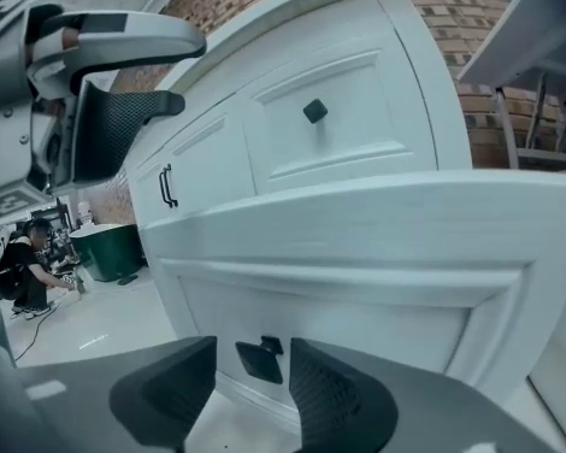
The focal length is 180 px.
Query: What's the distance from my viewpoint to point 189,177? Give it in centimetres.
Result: 42.0
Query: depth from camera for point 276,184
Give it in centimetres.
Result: 31.6
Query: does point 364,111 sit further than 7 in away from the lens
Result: Yes
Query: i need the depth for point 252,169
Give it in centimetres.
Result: 33.5
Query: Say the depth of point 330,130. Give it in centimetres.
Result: 26.2
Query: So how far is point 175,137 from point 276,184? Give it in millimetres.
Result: 329
